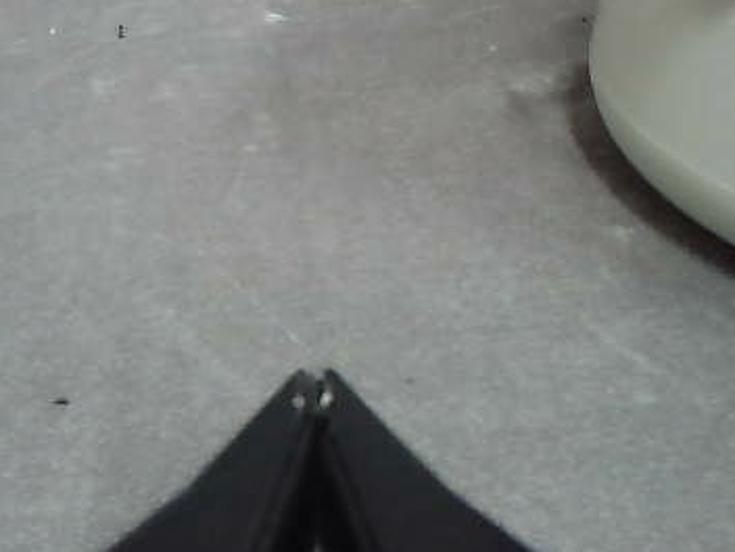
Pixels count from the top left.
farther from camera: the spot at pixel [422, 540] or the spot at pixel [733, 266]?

The spot at pixel [733, 266] sits farther back.

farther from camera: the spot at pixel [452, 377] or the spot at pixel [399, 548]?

The spot at pixel [452, 377] sits farther back.

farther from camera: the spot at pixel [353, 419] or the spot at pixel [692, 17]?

The spot at pixel [692, 17] sits farther back.

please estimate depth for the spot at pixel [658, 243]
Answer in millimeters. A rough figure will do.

It's roughly 340 mm from the lens.

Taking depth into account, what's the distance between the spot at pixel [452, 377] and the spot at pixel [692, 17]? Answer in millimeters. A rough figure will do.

Best guess: 133 mm.

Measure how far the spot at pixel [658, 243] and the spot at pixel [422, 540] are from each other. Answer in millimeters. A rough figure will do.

I get 273 mm.

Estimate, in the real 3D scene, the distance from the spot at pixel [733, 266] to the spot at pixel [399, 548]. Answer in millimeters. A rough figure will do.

Looks like 275 mm.

